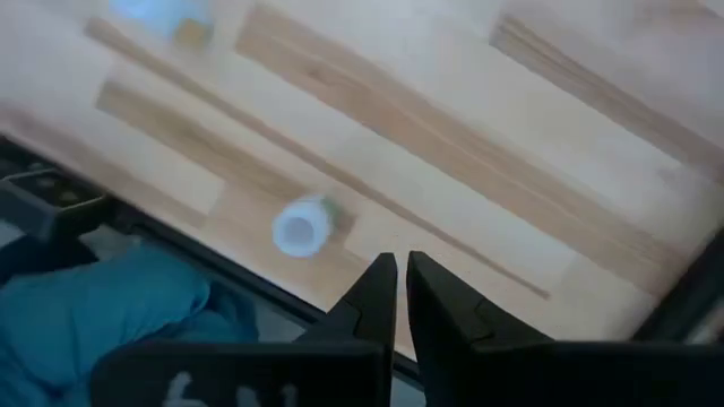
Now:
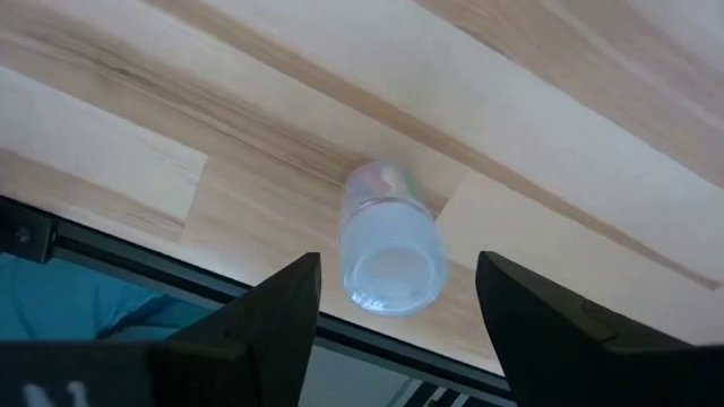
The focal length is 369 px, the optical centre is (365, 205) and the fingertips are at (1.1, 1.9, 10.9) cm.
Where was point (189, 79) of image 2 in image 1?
[223, 141]
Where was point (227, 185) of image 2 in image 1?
[233, 198]
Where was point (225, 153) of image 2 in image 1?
[236, 180]
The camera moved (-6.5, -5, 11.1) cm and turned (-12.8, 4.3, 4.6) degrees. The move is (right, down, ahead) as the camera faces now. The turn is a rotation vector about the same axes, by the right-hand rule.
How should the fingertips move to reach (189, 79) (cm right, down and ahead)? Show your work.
In image 1: (223, 141)
Lens distortion: small
Corrected for the turn = (223, 141) rotated by (12.8, -4.3, -4.6) degrees = (171, 62)
Disparity in x = 171 - 189 = -18 px
Pixels from centre = 171 - 365 = -194 px
Depth = (focal length · move right - pixels from centre · move ahead) / disparity = (369 · (-6.5) - (-194) · 11.1) / (-18) = (-2398.5 - (-2153.4)) / (-18) = -245.1 / (-18) = 13.6 cm
Right of the camera = (x - centre x) · depth / focal length = (189 - 365) · 13.6 / 369 = -6.5 cm
Down from the camera = (y - centre y) · depth / focal length = (79 - 205) · 13.6 / 369 = -4.6 cm
Offset = (right, down, depth) - fingertips = (-6.5, -4.6, 13.6) - (1.1, 1.9, 10.9) = (-7.6, -6.5, 2.7) cm
Between the fingers? no
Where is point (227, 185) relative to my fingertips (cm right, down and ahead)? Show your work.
In image 1: (233, 198)
Lens distortion: small
Corrected for the turn = (233, 198) rotated by (12.8, -4.3, -4.6) degrees = (193, 125)
Disparity in y = 125 - 185 = -60 px
Pixels from centre = 125 - 205 = -80 px
Depth = (focal length · move down - pixels from centre · move ahead) / disparity = (369 · (-5) - (-80) · 11.1) / (-60) = (-1845 - (-888)) / (-60) = -957 / (-60) = 15.9 cm
Right of the camera = (x - centre x) · depth / focal length = (227 - 365) · 15.9 / 369 = -5.9 cm
Down from the camera = (y - centre y) · depth / focal length = (185 - 205) · 15.9 / 369 = -0.9 cm
Offset = (right, down, depth) - fingertips = (-5.9, -0.9, 15.9) - (1.1, 1.9, 10.9) = (-7.0, -2.8, 5.0) cm
Between the fingers? no
